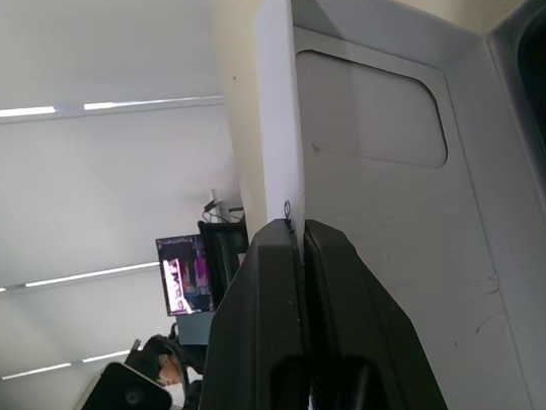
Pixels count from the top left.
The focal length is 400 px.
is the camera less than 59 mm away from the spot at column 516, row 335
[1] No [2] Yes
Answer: 1
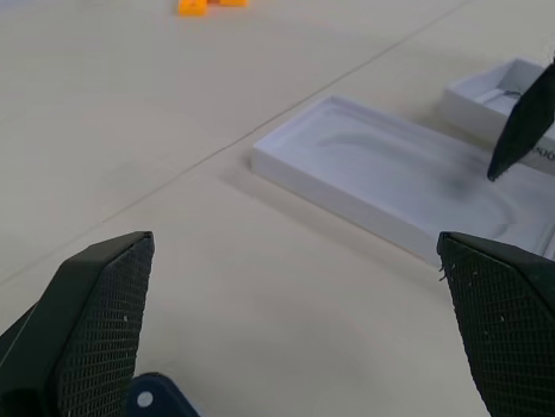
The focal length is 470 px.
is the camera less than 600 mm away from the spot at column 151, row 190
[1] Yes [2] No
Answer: 1
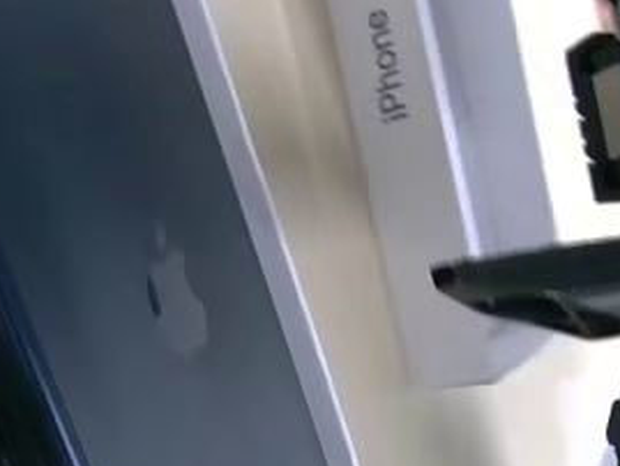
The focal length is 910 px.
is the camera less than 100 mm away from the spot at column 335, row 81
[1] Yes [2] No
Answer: 2
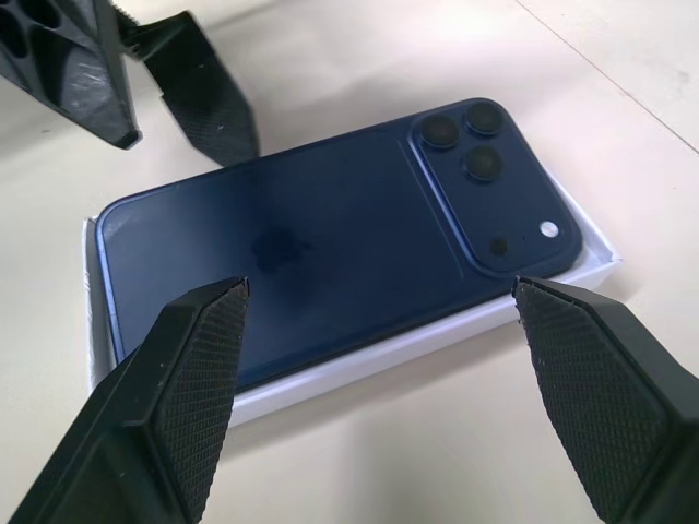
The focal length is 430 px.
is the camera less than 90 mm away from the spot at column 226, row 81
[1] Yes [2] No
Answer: 2
